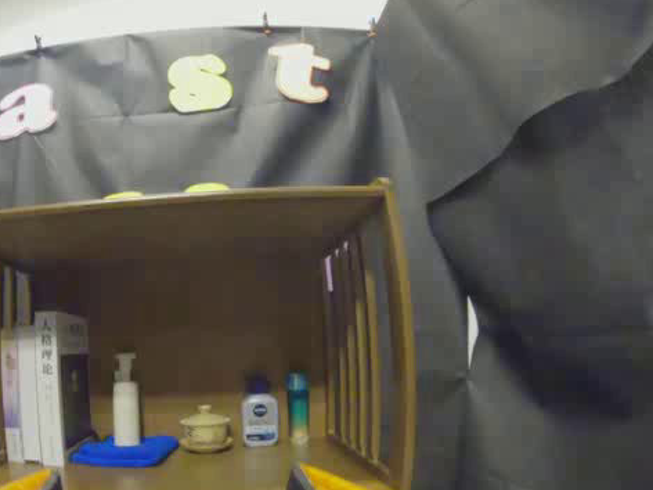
Distance of the surface at (224, 432) from the lens?
A) 41.1 cm B) 63.3 cm C) 26.6 cm D) 17.3 cm
Answer:
B
Distance of the bench seen at (168, 482) from the lens?
A) 46.2 cm B) 159.3 cm C) 85.8 cm
Answer:
A
Distance of the surface at (300, 47) from the lens?
A) 69.1 cm B) 148.4 cm
Answer:
B
